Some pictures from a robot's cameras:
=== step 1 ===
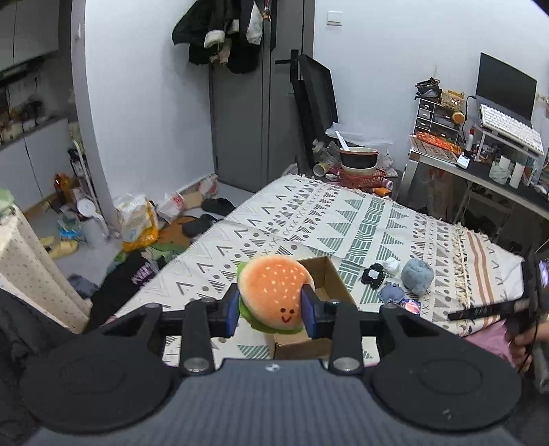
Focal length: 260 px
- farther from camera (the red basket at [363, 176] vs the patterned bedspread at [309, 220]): red basket
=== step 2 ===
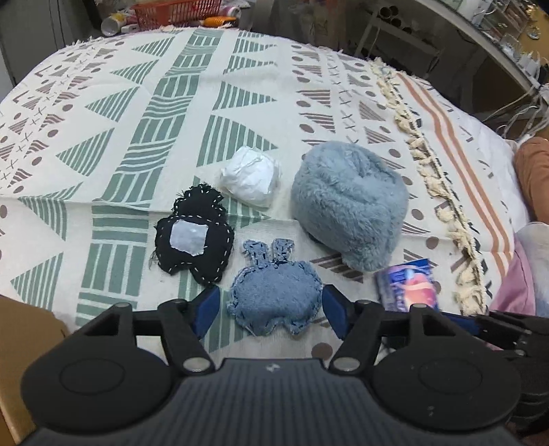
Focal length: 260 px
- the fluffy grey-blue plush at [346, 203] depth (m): 0.15
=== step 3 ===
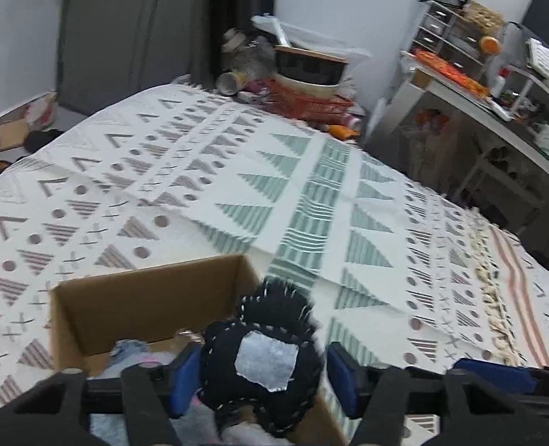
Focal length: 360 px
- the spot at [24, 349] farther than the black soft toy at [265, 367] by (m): 0.12
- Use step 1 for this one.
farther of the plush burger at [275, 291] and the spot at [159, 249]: spot at [159, 249]
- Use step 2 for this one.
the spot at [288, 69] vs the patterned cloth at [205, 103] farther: spot at [288, 69]
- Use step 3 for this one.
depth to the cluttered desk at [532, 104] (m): 0.78
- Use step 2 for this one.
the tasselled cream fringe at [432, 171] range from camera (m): 0.28
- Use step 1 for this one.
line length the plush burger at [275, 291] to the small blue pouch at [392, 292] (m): 0.51
